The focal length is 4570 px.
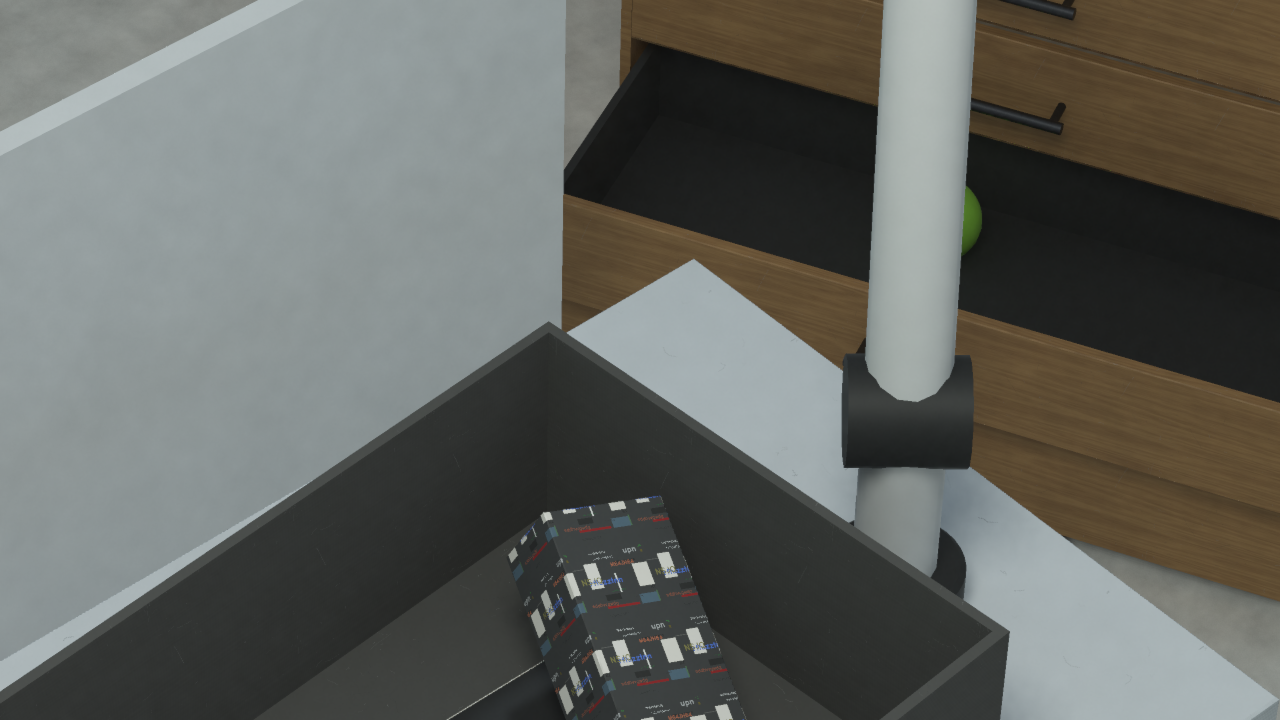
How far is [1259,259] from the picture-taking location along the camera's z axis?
4078 millimetres

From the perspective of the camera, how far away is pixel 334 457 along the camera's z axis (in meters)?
3.423

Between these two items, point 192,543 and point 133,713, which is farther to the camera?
point 192,543

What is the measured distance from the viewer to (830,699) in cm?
298.5

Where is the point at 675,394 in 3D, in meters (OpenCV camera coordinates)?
(0.025, 0.024, 3.216)

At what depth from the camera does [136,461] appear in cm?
326.1

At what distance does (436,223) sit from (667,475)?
0.437 metres

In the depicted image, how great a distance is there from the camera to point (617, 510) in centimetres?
294.8

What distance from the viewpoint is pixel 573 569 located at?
2911mm

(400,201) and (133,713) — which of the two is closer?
(133,713)

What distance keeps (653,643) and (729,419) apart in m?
0.327

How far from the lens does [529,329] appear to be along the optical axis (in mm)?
3509

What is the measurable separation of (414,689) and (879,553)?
13.40 inches

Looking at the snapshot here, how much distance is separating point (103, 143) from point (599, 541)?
0.440 m

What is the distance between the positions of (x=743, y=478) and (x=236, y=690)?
1.162 ft

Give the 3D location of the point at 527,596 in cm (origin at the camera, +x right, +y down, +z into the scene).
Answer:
(-7.3, 15.3, 295.5)

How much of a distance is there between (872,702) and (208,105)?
613 mm

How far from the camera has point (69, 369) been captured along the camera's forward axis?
10.350 feet

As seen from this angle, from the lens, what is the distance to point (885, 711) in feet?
9.665

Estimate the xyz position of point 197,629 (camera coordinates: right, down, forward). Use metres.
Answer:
(-0.278, 0.170, 2.874)
